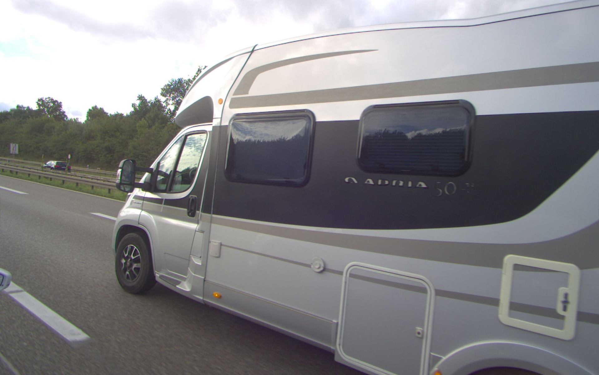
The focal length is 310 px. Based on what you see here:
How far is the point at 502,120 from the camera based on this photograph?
189 cm

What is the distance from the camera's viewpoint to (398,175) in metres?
2.07

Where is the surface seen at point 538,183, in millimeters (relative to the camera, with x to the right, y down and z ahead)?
(1326, -67, 1719)

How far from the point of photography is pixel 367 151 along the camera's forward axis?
2.30m

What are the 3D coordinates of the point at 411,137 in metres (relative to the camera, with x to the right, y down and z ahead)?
(0.76, -0.38, 2.10)

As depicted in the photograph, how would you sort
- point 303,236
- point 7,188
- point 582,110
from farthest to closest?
point 7,188 → point 303,236 → point 582,110

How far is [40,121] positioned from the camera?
232 feet

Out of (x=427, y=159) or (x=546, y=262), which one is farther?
(x=427, y=159)

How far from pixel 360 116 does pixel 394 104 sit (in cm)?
27

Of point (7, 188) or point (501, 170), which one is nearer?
point (501, 170)

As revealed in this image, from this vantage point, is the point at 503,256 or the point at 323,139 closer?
the point at 503,256

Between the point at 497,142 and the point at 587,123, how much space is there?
16.2 inches

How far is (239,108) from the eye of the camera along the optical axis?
300cm

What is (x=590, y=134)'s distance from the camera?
1.64 metres

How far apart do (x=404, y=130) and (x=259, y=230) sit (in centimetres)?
149

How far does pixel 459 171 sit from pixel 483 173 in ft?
0.44

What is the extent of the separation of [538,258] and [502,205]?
330 millimetres

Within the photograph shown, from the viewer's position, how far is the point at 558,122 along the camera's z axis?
69.0 inches

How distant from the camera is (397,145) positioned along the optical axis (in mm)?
2147

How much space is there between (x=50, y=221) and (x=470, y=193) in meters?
9.42

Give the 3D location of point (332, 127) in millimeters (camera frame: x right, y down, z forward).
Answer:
(252, -527, 2489)

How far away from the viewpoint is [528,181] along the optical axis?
1704 mm

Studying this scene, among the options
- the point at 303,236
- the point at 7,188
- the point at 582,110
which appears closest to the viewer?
the point at 582,110
